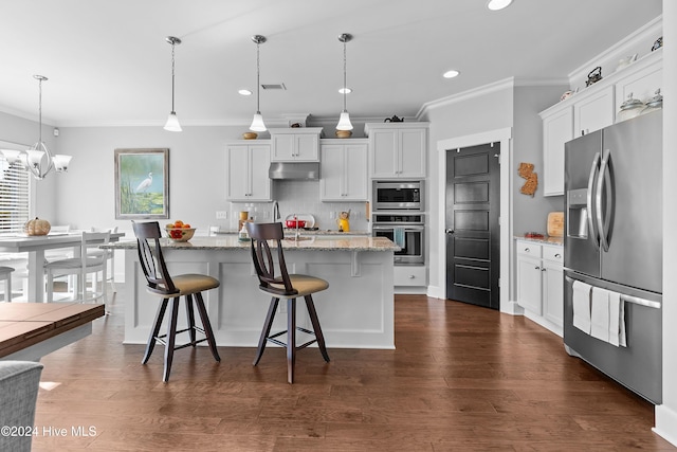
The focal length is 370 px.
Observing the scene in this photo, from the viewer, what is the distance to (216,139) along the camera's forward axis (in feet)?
19.9

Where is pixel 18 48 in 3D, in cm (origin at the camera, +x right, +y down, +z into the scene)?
(-303, -168, 346)

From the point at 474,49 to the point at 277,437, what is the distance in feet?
11.9

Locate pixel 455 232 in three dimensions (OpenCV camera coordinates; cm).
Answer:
(155, 8, 485)

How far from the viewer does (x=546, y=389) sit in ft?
7.62

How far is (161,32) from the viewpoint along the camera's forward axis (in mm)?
3154

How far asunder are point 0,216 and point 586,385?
7.22 m

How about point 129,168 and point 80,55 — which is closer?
point 80,55

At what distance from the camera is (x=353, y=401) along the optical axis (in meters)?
2.15

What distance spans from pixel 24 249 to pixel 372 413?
344 centimetres

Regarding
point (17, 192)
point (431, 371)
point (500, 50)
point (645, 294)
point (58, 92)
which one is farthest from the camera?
point (17, 192)

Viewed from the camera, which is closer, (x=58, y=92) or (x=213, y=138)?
(x=58, y=92)

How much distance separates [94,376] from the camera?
97.8 inches

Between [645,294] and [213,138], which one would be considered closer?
[645,294]

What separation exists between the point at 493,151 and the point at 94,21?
422 cm

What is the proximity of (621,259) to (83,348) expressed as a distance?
12.9ft

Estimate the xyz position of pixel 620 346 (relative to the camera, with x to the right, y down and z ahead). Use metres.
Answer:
(1.69, 0.72, 2.19)

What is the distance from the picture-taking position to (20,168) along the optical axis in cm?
557

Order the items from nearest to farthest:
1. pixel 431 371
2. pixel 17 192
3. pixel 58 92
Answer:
pixel 431 371 → pixel 58 92 → pixel 17 192

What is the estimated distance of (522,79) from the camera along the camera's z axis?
13.9ft

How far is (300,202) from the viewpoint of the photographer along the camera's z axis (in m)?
5.95

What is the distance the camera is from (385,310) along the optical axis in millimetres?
2996

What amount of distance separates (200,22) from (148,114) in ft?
11.0
